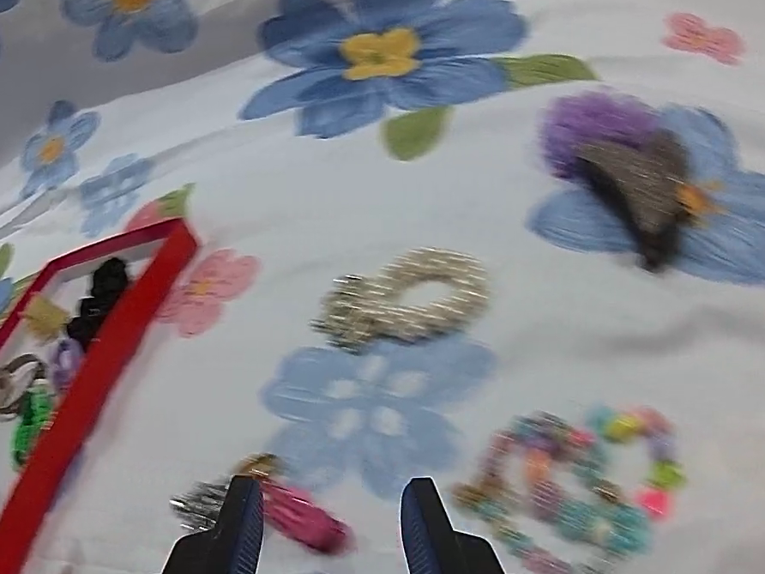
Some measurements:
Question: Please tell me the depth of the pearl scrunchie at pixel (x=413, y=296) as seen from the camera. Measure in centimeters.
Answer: ~26.8 cm.

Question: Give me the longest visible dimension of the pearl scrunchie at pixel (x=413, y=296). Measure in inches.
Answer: ~3.6 in.

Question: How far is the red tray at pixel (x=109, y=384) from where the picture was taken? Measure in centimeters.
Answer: ~32.2 cm.

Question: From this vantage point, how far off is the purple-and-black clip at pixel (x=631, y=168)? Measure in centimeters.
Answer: ~22.7 cm.

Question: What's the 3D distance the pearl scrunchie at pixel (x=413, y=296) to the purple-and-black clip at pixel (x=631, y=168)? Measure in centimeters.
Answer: ~13.7 cm.

